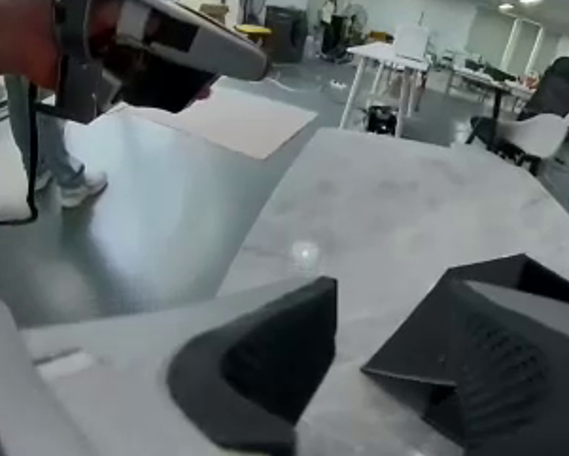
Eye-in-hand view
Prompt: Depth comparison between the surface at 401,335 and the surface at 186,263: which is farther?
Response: The surface at 186,263

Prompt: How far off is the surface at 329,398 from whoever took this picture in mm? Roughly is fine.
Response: 285mm

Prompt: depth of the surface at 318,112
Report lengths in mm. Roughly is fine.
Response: 2717mm

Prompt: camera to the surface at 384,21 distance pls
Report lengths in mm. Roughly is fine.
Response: 5247mm

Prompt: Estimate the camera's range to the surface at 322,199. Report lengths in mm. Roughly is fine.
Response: 505mm

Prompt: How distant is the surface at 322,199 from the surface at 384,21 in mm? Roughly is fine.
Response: 7029mm

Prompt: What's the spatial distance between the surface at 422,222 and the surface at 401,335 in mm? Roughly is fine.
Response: 228mm

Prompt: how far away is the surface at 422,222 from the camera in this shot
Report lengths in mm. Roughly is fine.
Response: 466mm

